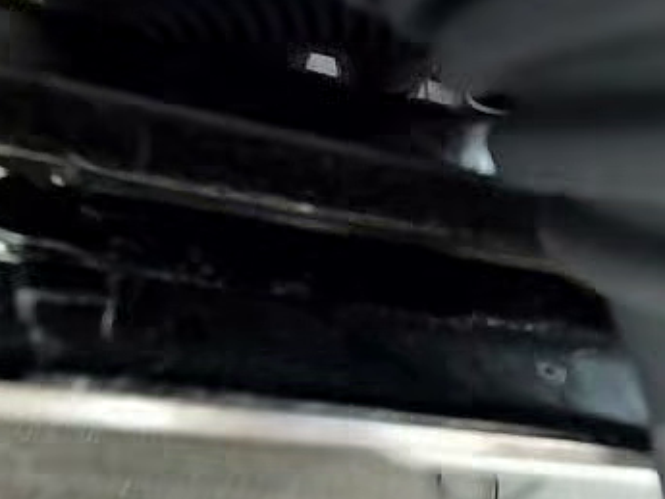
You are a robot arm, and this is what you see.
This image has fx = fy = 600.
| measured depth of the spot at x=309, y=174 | 9 cm |
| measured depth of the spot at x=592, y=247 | 7 cm |
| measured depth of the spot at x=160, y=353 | 10 cm |
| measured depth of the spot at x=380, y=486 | 63 cm |
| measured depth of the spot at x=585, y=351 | 12 cm |
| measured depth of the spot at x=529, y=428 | 11 cm |
